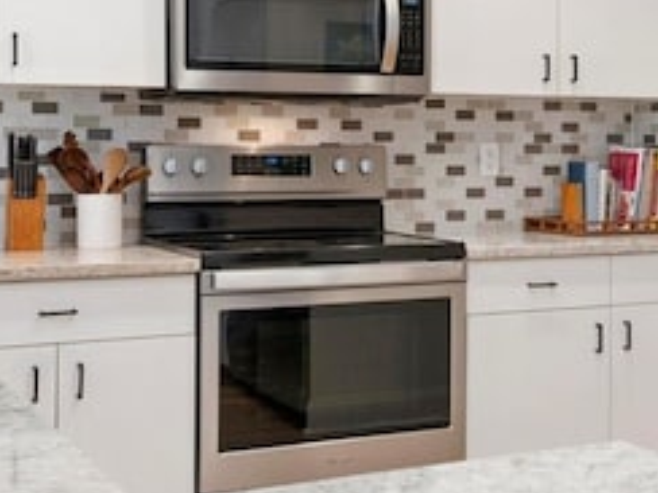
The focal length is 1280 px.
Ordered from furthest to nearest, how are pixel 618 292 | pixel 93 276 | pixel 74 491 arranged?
pixel 618 292 → pixel 93 276 → pixel 74 491

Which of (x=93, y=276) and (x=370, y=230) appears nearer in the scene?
(x=93, y=276)

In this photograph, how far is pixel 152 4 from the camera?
3.53 meters

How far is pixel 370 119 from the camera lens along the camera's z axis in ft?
13.5

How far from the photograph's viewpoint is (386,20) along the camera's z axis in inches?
144

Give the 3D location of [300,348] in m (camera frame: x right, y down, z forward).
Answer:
(-0.07, 0.27, 3.44)

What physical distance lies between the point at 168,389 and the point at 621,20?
1905 millimetres

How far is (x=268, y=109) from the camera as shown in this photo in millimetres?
3981

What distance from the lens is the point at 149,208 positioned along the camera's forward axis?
3811mm

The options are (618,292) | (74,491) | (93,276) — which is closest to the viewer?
(74,491)

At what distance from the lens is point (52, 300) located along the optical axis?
3.20m

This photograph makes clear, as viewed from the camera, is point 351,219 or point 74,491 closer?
point 74,491

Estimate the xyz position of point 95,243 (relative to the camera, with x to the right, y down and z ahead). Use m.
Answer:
(-0.63, -0.01, 3.61)

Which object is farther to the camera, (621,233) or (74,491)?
(621,233)

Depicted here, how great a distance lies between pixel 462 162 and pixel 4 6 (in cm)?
157

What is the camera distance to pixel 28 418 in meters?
1.45

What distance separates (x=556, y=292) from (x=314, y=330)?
773 mm

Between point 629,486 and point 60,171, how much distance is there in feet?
9.06

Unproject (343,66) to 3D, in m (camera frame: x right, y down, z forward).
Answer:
(0.04, -0.52, 3.69)

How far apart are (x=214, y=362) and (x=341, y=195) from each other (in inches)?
34.4

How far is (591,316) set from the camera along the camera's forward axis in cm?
381

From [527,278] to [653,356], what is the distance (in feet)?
1.72

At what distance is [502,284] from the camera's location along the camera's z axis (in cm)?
369
